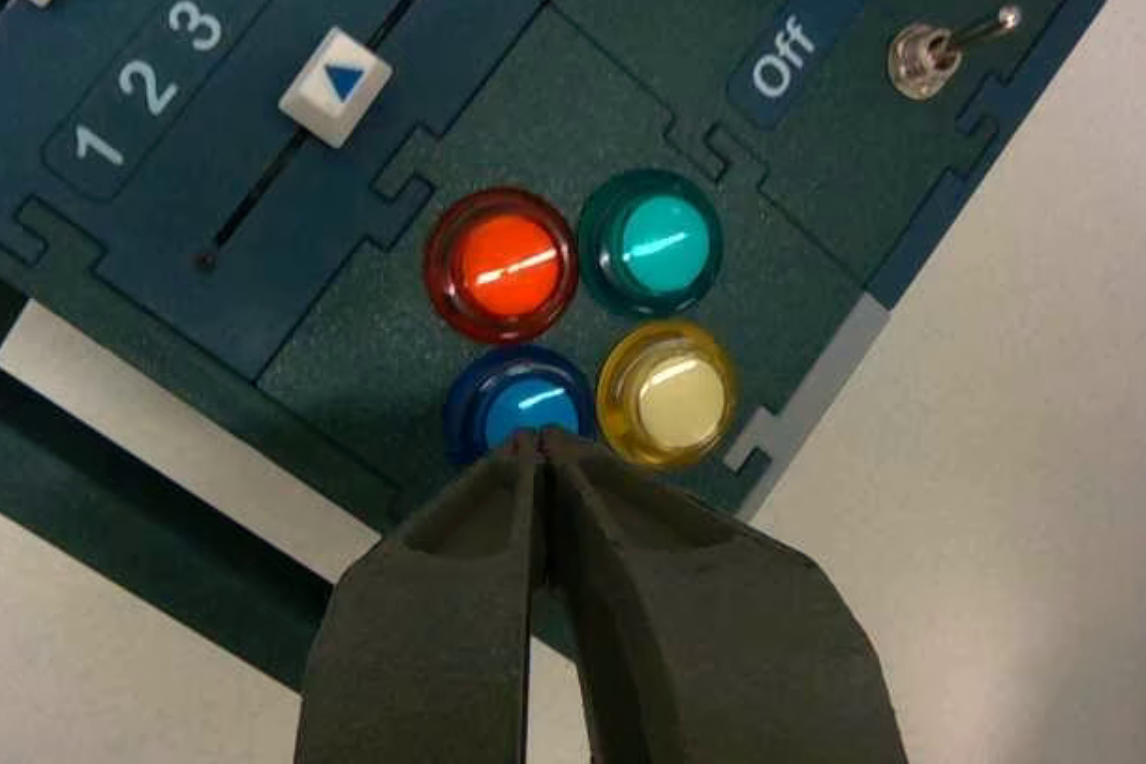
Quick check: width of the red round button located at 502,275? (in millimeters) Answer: 32 mm
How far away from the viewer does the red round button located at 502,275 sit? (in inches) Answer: 6.7 in
